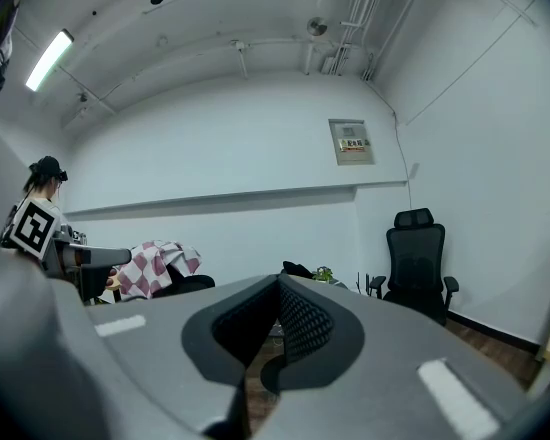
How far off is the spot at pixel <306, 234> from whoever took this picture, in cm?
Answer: Approximately 144.3 centimetres
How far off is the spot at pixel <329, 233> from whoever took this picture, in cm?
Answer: Approximately 144.2 centimetres
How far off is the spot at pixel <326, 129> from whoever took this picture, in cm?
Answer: Approximately 132.7 centimetres
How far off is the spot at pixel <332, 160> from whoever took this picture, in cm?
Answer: Approximately 131.2 centimetres
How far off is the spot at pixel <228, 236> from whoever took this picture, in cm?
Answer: Approximately 144.1 centimetres
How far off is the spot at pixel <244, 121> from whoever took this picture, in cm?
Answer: Approximately 134.0 centimetres
